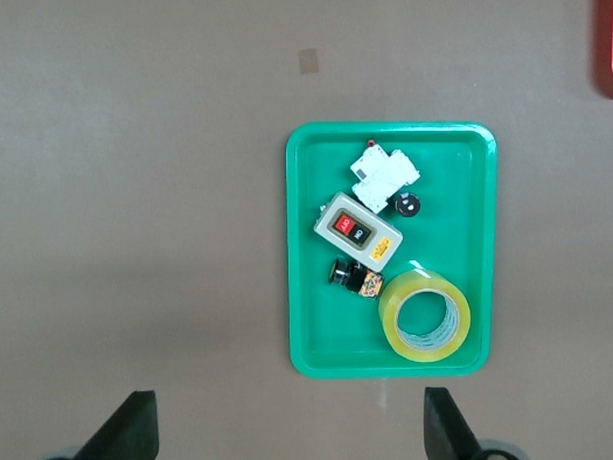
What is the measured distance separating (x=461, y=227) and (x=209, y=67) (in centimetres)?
38.2

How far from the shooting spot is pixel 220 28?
0.562m

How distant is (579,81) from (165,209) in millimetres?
557

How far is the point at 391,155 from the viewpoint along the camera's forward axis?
547 millimetres

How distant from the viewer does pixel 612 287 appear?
1.954ft

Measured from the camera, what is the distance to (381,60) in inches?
22.14

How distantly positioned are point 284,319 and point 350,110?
0.943ft

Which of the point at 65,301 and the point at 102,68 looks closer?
the point at 102,68

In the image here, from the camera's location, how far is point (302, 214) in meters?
0.573

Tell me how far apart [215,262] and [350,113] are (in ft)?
0.854

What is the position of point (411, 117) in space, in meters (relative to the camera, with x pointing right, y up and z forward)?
(0.134, 0.144, 0.572)

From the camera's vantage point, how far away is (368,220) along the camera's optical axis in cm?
54.1

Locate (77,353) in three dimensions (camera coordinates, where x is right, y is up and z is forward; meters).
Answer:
(-0.310, -0.167, 0.621)

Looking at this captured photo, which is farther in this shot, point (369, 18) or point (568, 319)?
point (568, 319)

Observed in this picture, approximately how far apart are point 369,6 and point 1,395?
711 millimetres

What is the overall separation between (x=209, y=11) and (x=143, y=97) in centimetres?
13.6

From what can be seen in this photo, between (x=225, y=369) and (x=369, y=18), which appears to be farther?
(x=225, y=369)

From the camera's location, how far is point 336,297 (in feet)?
1.981

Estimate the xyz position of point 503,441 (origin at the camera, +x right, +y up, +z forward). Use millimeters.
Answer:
(279, -300, 628)

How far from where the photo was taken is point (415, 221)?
1.929 ft

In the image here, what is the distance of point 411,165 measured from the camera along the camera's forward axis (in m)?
0.548
